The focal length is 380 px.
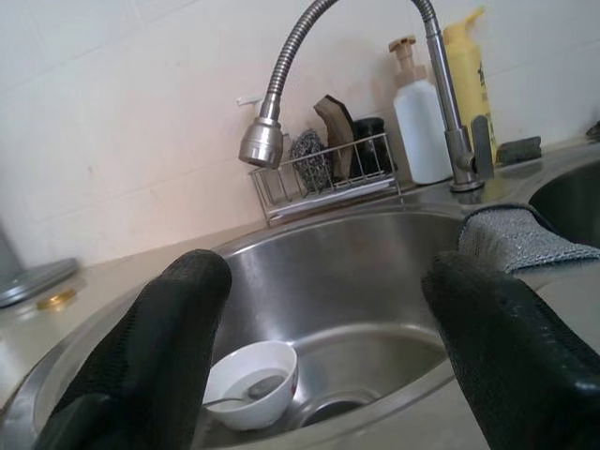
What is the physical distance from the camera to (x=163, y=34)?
0.58 m

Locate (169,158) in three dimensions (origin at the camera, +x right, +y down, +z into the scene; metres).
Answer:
(-0.222, -0.110, 0.640)

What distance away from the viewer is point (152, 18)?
579 millimetres

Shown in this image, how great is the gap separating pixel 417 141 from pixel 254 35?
282mm

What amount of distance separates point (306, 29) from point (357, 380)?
393 mm

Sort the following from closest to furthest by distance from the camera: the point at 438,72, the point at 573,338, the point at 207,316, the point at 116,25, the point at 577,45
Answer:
1. the point at 573,338
2. the point at 207,316
3. the point at 438,72
4. the point at 577,45
5. the point at 116,25

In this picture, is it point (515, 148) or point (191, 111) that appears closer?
point (515, 148)

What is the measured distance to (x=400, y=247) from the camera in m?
0.46

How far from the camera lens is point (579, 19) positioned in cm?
46.6

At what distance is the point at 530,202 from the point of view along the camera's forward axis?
1.195 ft

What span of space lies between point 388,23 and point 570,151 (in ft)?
0.94

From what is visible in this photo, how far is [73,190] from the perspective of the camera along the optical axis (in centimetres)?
70.7

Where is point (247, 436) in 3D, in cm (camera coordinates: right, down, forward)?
(-5.8, 23.2, 41.4)

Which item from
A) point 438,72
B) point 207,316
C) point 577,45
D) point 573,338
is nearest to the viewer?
point 573,338

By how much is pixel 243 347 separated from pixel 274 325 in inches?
1.96

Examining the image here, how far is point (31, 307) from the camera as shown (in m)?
0.56

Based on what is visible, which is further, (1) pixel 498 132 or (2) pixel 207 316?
(1) pixel 498 132

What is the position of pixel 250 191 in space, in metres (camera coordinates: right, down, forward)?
(-0.082, -0.053, 0.623)

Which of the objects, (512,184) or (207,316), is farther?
(512,184)

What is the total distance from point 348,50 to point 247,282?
1.160 feet

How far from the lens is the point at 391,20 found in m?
0.51

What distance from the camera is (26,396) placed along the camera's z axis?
0.28 metres

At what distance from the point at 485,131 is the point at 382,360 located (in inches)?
11.41
